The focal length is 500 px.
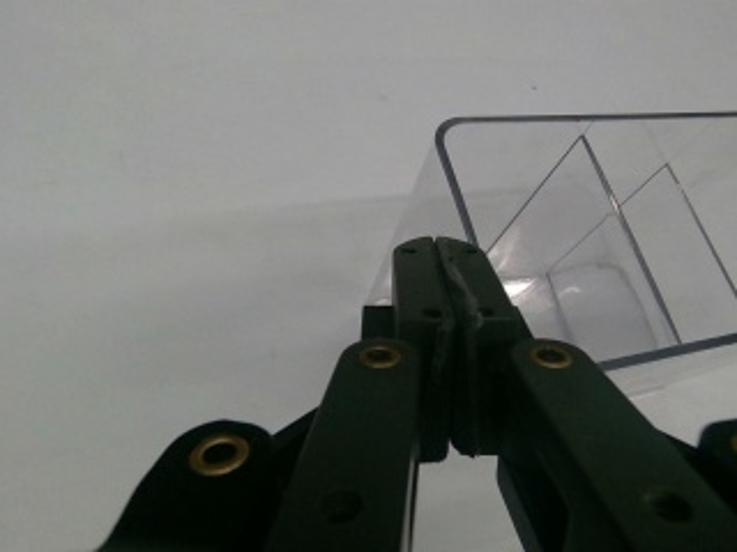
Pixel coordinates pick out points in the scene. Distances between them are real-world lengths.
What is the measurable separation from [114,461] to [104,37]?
0.609 feet

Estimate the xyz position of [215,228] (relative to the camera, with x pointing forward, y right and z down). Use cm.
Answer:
(20.3, -6.0, -1.9)

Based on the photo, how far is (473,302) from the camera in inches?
3.42

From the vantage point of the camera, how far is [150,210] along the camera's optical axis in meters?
0.20

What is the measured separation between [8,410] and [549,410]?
0.17 m

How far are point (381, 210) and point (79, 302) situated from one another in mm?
120

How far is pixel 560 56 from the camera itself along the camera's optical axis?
286mm

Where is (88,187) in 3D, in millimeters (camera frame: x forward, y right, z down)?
(201, -109, -35)

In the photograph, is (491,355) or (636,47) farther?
(636,47)

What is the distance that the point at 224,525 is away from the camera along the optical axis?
0.05 metres

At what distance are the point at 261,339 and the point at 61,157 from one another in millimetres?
109

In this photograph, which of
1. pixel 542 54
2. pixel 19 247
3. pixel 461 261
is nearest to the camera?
pixel 461 261

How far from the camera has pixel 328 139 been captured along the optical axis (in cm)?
23.1

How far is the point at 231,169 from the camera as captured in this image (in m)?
0.22

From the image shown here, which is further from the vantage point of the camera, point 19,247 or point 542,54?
point 542,54

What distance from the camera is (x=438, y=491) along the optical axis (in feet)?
0.57

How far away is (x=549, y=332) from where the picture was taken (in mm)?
212

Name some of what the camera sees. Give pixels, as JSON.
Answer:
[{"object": "clear box", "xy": [705, 219]}]
